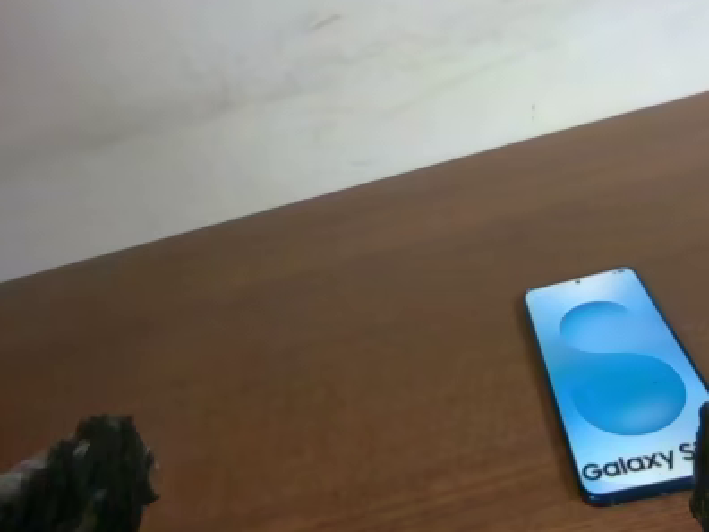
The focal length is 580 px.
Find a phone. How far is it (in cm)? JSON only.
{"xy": [627, 387], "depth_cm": 30.1}
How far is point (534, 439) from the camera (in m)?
0.30
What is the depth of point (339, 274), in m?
0.48
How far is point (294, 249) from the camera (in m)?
0.54
